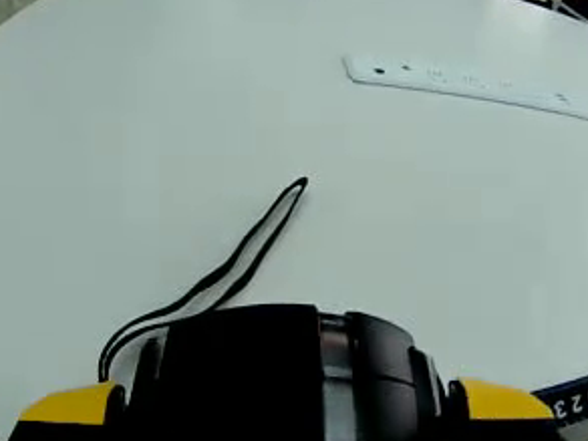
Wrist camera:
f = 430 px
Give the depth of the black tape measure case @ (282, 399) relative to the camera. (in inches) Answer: 2.9 inches
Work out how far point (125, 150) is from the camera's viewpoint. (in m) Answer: 0.255 meters
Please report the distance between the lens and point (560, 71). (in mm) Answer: 479 millimeters
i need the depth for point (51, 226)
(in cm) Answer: 20.3 centimeters
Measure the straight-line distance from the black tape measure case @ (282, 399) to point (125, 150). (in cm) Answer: 22.4 centimeters
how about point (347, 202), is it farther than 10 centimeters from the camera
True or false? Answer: true
